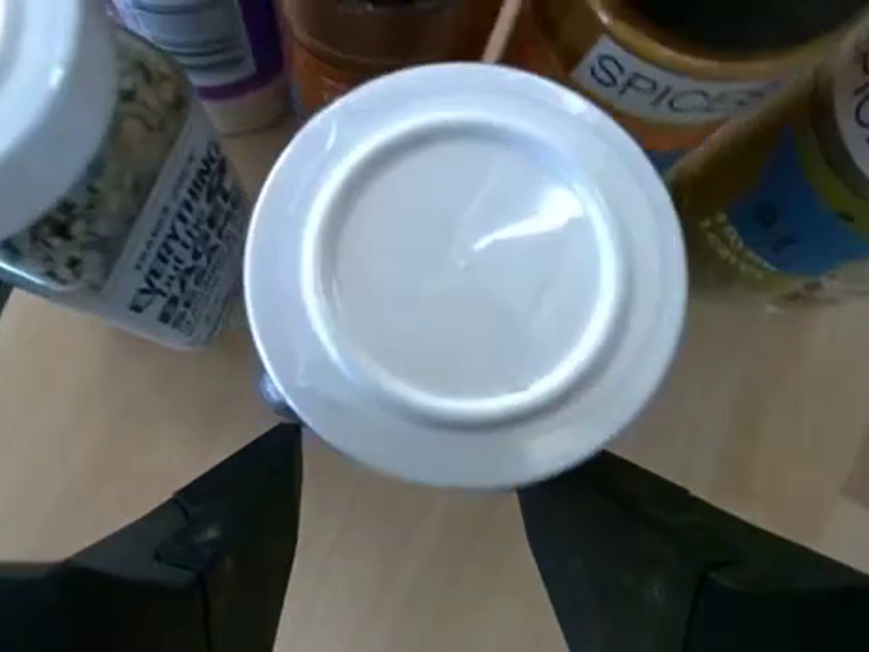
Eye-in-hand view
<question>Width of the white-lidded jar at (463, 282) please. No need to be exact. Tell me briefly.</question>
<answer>Approximately 4 centimeters.</answer>
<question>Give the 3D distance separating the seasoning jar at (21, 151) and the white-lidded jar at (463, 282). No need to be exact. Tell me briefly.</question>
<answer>Estimated: 5 centimeters.</answer>
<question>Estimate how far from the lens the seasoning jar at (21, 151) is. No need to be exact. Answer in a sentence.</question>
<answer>I'd say 6 centimeters.</answer>
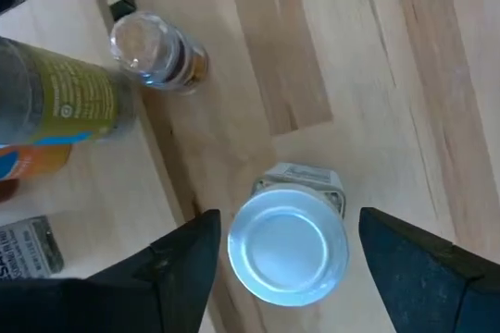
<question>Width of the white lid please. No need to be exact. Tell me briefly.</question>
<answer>Approximately 4 centimeters.</answer>
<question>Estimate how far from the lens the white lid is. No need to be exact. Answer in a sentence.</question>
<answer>I'd say 11 centimeters.</answer>
